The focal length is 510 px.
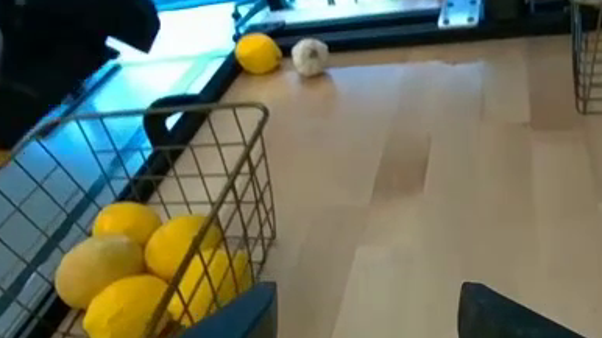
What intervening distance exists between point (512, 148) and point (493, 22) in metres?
0.239

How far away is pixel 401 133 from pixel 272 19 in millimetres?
392

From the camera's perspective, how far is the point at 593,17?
0.602 metres

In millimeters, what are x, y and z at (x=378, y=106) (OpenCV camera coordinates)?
(89, -70, 582)

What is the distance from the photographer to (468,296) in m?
0.098

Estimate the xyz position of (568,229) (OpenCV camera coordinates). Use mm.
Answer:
(207, 47, 375)

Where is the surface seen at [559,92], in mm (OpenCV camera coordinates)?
(268, -79, 518)

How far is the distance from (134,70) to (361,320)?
10.495 ft

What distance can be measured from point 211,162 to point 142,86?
2.649m

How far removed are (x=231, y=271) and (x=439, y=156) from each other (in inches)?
9.24

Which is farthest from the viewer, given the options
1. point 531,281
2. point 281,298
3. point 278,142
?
point 278,142

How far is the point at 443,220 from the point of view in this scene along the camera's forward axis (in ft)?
1.369

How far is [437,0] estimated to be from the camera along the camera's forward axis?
72.5 centimetres

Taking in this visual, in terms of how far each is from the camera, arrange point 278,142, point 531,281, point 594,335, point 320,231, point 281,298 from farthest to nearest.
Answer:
point 278,142 > point 320,231 > point 281,298 > point 531,281 > point 594,335

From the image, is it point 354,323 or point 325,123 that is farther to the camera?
point 325,123

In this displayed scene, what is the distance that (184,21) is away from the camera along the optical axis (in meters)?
3.787

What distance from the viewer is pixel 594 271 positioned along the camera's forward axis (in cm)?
34.0

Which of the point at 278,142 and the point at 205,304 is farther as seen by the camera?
the point at 278,142

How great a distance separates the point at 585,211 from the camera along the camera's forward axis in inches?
15.20

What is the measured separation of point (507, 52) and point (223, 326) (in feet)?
2.011

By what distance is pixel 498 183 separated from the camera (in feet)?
1.429

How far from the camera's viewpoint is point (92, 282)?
1.302 ft

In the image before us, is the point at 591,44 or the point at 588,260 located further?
the point at 591,44
